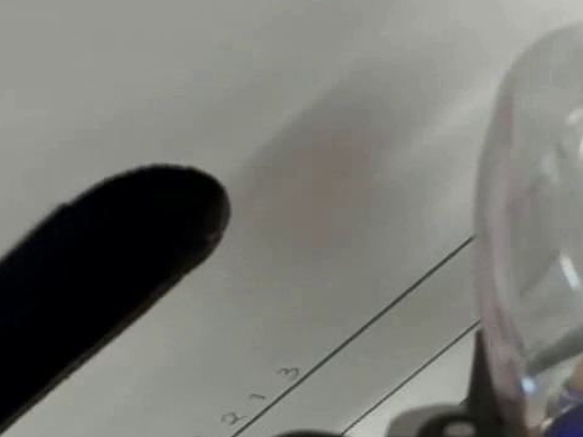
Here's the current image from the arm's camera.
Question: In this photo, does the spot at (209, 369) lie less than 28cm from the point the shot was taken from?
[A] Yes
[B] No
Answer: A

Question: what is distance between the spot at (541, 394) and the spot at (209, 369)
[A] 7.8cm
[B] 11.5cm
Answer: B

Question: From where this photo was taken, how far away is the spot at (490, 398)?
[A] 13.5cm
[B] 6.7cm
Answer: A

